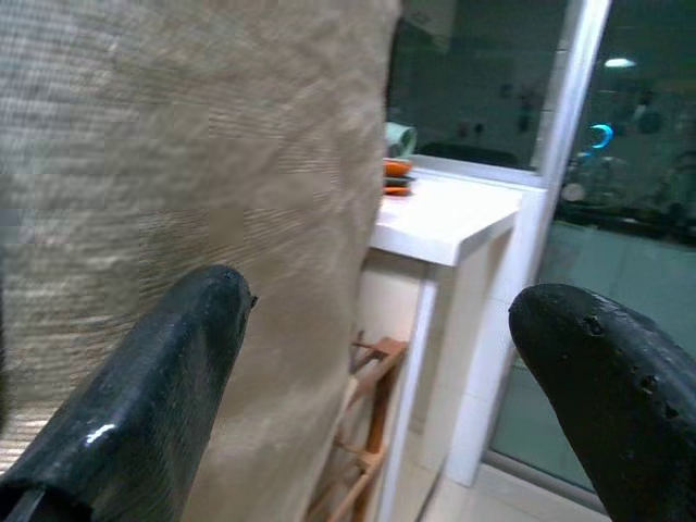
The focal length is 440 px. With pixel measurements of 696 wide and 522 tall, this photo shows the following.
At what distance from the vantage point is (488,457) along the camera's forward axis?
1.210 metres

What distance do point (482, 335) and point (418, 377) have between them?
457mm

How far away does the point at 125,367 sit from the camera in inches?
2.39

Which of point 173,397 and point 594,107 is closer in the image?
point 173,397

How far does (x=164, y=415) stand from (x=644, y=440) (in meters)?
0.070

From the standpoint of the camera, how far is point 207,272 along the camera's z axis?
92 mm

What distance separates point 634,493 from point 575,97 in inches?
41.56

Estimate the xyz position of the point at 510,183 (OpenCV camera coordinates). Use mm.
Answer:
(375, -170, 1001)

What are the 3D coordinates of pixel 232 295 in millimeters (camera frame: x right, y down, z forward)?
(-24, 8, 92)

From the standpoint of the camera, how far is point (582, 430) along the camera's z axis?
0.261ft

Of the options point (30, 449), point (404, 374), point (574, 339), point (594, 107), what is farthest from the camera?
point (594, 107)

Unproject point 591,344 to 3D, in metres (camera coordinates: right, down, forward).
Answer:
(0.042, 0.015, 0.075)

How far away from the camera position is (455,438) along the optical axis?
1.098 meters

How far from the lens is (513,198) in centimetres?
99.1

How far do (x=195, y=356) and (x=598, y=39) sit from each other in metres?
1.131

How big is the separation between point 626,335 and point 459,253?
520mm

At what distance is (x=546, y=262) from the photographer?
110.6cm

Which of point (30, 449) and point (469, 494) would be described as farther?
point (469, 494)

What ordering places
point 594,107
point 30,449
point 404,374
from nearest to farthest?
point 30,449 → point 404,374 → point 594,107

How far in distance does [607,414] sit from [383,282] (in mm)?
569

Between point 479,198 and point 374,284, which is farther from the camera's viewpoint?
point 479,198

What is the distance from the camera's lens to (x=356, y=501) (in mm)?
660

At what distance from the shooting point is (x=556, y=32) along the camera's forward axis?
3.127 ft
